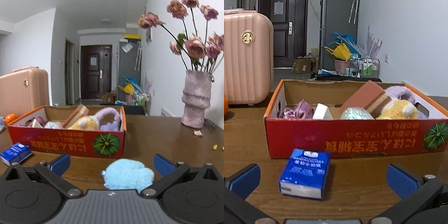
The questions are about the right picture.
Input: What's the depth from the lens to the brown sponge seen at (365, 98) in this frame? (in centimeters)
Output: 38.2 cm
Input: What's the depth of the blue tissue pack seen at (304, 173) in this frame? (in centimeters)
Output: 23.8 cm
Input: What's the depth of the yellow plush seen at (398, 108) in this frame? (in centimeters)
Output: 32.1 cm
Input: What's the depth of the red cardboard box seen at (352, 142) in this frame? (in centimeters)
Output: 29.7 cm
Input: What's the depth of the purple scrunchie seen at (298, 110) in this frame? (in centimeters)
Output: 34.8 cm
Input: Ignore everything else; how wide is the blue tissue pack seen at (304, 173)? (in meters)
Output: 0.056 m
